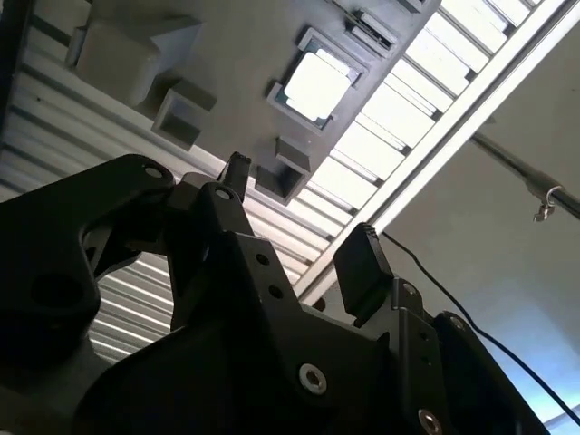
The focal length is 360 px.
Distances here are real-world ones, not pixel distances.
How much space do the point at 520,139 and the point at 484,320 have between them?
0.899 metres

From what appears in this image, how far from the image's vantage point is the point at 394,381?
74 mm

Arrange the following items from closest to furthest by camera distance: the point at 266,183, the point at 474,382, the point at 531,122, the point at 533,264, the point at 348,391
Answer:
1. the point at 348,391
2. the point at 474,382
3. the point at 266,183
4. the point at 531,122
5. the point at 533,264

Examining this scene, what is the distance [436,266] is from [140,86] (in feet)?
5.028

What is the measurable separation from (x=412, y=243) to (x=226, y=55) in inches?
51.41

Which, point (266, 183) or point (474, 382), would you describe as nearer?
point (474, 382)

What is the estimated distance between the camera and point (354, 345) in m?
0.083

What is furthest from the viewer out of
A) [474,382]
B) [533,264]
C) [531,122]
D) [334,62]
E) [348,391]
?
[533,264]

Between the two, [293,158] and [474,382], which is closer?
[474,382]

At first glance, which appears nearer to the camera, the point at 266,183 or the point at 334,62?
the point at 334,62

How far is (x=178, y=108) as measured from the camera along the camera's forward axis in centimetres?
30.4

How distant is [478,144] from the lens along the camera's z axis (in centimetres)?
61.9

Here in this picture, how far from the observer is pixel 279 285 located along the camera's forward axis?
0.264 ft

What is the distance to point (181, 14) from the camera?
0.880ft

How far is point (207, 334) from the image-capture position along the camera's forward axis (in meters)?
0.072

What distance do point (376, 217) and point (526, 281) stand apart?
1.544 meters

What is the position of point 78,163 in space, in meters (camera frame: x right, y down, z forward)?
(-0.199, -0.050, 0.335)

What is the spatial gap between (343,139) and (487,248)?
4.518 feet

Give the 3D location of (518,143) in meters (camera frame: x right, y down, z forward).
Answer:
(0.787, -0.251, 1.218)

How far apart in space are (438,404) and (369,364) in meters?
0.015

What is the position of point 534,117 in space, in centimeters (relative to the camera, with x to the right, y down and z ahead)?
(80.7, -32.8, 116.9)

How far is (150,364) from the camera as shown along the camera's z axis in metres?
0.060

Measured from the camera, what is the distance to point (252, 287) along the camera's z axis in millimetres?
75
